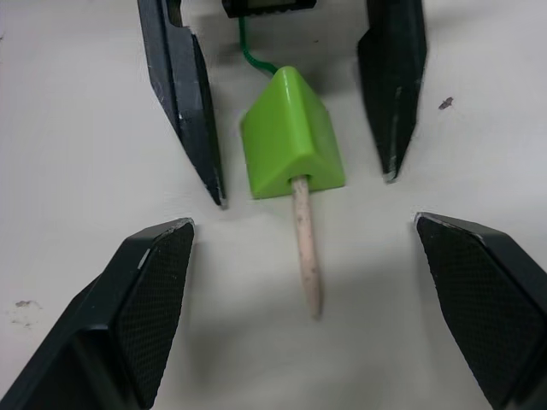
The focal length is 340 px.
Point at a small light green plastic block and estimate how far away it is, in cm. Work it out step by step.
Pixel: (289, 140)
Endpoints: (278, 69), (296, 175)
Apparent span = √((296 − 278)² + (175 − 69)²) = 108 px
Physical span ≈ 3.1 cm
Depth = focal length × physical span ÷ apparent span = 340 × 3.1 ÷ 108 = 9.8 cm
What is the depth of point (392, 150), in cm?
10.4
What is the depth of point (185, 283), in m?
0.104
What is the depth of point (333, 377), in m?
0.093
